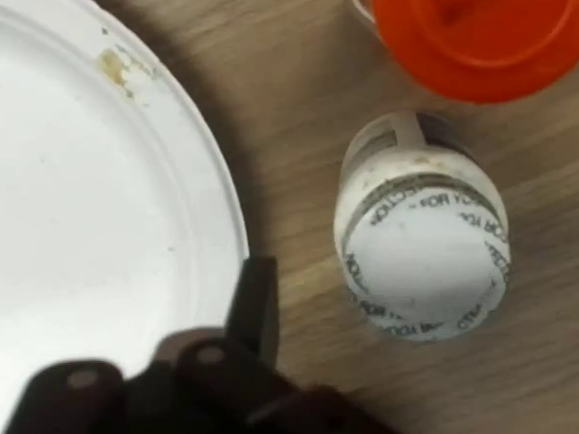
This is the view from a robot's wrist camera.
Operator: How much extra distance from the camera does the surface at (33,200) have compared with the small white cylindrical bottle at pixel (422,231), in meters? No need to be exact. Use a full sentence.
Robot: Subtracting the depth of the small white cylindrical bottle at pixel (422,231) from that of the surface at (33,200) gives 0.10 m.
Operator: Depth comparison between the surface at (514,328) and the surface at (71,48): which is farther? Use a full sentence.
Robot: Comparing the surface at (71,48) and the surface at (514,328), the more distant object is the surface at (514,328).
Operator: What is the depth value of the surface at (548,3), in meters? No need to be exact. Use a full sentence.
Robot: From the viewpoint of this photo, the surface at (548,3) is 0.12 m away.
